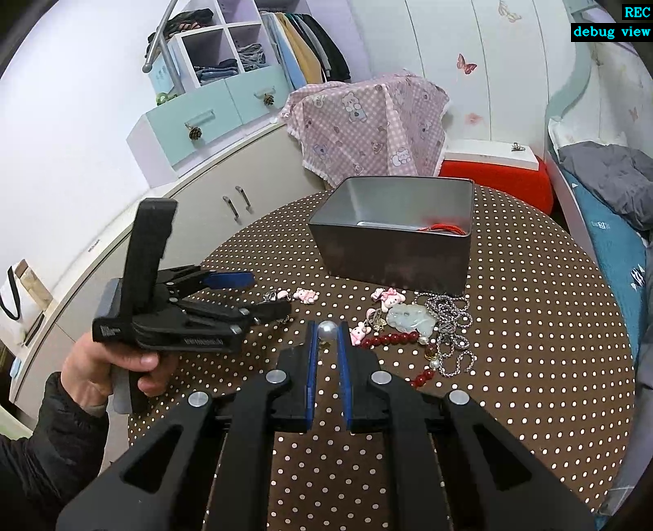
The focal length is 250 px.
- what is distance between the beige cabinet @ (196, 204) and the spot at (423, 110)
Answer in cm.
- 110.4 cm.
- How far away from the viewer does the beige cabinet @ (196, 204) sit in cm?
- 74.8 cm.
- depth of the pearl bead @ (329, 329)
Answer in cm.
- 13.0 cm.
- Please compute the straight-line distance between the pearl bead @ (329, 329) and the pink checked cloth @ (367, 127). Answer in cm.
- 96.1 cm.
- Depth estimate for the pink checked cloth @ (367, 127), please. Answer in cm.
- 87.7 cm.
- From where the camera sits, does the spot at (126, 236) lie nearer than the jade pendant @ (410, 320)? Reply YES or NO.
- NO.
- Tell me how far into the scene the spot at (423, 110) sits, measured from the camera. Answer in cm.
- 100.1 cm.
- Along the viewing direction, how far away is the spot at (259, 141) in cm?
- 89.7 cm.
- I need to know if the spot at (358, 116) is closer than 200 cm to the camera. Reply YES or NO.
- YES.
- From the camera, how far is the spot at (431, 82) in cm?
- 102.1 cm.
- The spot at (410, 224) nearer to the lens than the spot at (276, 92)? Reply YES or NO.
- YES.
